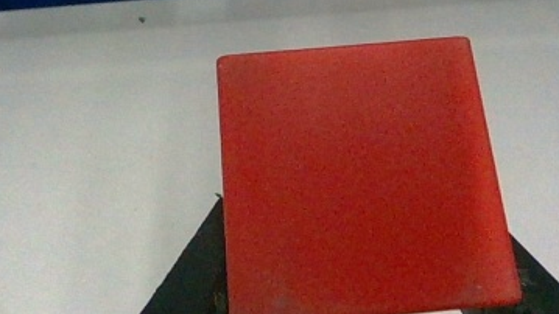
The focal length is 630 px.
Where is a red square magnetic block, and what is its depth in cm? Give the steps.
Pixel: (365, 212)
Edges: (224, 193), (494, 168)
Span in pixels = sqrt((494 - 224)^2 + (193 - 168)^2) = 271 px
Real span ≈ 3.3 cm
Distance = focal length * real span / span in pixels = 630 * 3.3 / 271 = 7.7 cm
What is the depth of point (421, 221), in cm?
7.4
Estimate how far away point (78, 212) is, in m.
0.353
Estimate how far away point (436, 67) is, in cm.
7.9
